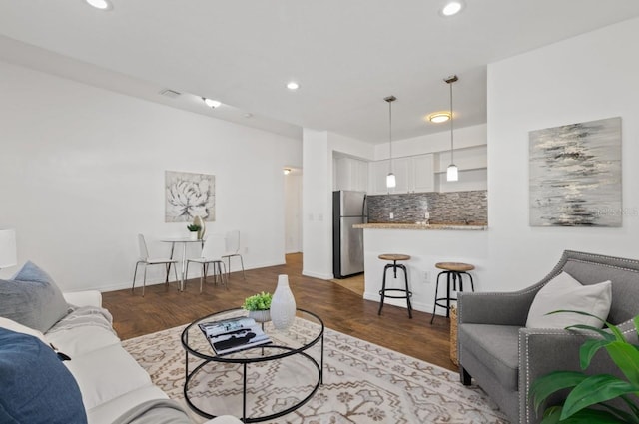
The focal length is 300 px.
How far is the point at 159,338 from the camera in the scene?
8.87 ft

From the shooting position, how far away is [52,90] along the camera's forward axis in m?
3.97

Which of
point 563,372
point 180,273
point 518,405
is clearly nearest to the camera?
point 563,372

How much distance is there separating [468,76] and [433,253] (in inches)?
78.8

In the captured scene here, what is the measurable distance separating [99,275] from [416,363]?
178 inches

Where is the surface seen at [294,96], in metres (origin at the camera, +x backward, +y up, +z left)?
(-3.72, 1.46, 0.32)

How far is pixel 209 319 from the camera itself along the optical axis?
223cm

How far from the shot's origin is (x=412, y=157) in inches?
229

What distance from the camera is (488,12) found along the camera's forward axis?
7.18 feet

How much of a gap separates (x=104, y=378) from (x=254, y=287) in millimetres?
3383

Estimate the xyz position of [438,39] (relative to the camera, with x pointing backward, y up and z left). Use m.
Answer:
(-2.51, 1.47, -1.02)

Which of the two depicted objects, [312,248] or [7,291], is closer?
[7,291]

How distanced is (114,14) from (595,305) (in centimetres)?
355

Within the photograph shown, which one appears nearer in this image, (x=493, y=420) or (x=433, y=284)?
(x=493, y=420)

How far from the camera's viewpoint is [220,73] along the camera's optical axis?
309 cm

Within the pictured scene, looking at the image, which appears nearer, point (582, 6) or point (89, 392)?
point (89, 392)

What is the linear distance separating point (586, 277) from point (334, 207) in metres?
3.92

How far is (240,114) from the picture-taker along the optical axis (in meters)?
5.43

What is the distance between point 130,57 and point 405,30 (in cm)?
247

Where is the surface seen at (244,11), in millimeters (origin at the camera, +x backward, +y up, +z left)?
(-2180, 1482, 557)

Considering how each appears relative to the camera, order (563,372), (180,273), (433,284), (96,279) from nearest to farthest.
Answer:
(563,372), (433,284), (96,279), (180,273)

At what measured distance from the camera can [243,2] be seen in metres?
2.09

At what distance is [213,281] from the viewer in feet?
16.8
